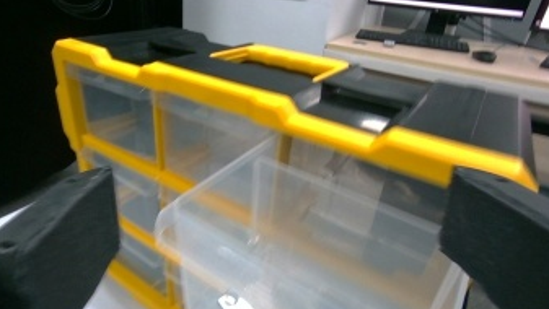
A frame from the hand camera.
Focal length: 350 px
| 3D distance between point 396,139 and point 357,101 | 73 millimetres. |
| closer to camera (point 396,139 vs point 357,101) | Point 396,139. |
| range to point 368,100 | 256 millimetres. |
